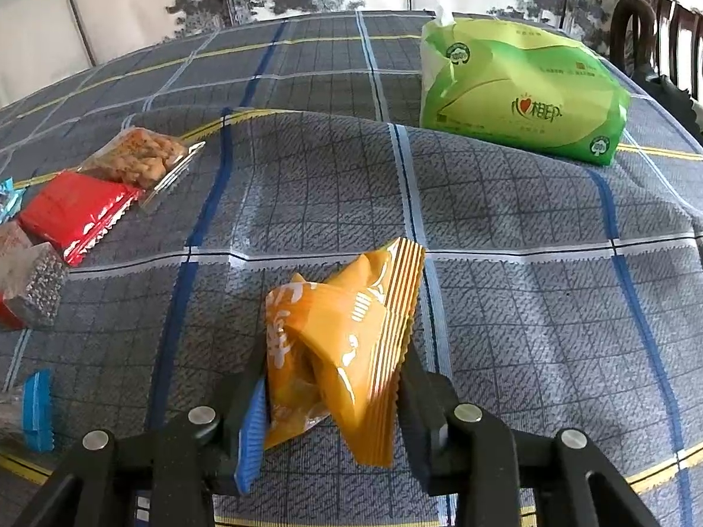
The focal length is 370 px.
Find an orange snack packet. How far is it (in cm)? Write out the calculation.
Position in the image: (339, 336)
Edges: (266, 332), (405, 354)
Size in pixels = √((405 - 266)² + (354 - 332)²) = 141 px
Physical size ≈ 3.8 cm
Distance = focal length · physical size / size in pixels = 370 · 3.8 / 141 = 10.0 cm
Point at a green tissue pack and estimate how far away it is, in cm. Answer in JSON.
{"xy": [517, 84], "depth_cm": 17.1}
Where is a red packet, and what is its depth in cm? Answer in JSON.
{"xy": [76, 207], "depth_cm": 18.3}
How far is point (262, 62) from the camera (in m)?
0.324
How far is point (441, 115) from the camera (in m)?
0.195
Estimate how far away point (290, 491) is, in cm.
9.7
